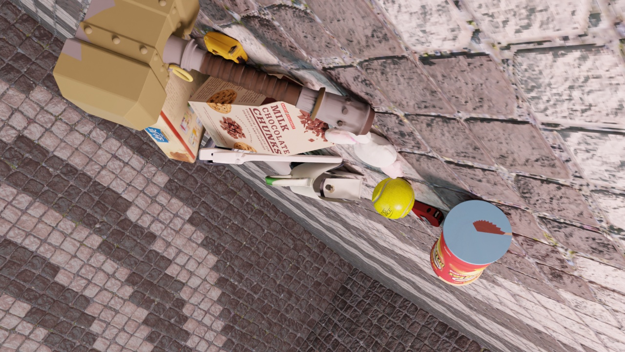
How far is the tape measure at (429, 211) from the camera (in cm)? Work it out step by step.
Opposite edges: (413, 204), (442, 221)
Physical size ~ 5.7 cm
Apparent size = sqrt((442 - 413)**2 + (221 - 204)**2) = 34 px
Focal length ~ 450 px
Distance from the camera = focal length * physical size / apparent size = 450 * 5.7 / 34 = 75.4 cm
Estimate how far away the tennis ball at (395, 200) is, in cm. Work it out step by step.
Opposite edges: (371, 198), (415, 198)
Physical size ~ 6.8 cm
Apparent size = 415 - 371 = 44 px
Distance from the camera = focal length * physical size / apparent size = 450 * 6.8 / 44 = 69.5 cm
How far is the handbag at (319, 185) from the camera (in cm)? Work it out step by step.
Opposite edges: (265, 177), (361, 188)
Physical size ~ 18.6 cm
Apparent size = sqrt((361 - 265)**2 + (188 - 177)**2) = 97 px
Distance from the camera = focal length * physical size / apparent size = 450 * 18.6 / 97 = 86.3 cm
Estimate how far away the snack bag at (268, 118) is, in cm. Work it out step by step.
Opposite edges: (191, 96), (332, 145)
Physical size ~ 21.9 cm
Apparent size = sqrt((332 - 191)**2 + (145 - 96)**2) = 149 px
Distance from the camera = focal length * physical size / apparent size = 450 * 21.9 / 149 = 66.1 cm
